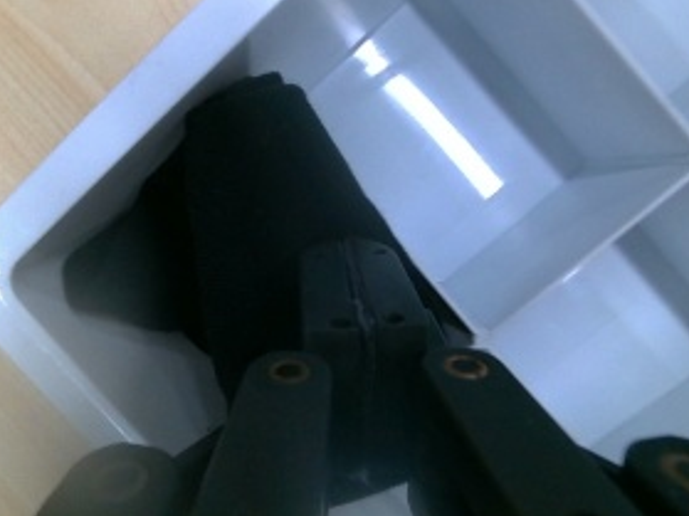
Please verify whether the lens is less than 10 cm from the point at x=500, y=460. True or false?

true

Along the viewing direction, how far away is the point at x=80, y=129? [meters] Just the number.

0.086

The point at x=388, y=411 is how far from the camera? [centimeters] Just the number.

8.2

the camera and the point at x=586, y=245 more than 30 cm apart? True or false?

false

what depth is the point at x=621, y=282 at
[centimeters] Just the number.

17.4

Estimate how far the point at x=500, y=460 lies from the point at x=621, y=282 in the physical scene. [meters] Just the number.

0.137

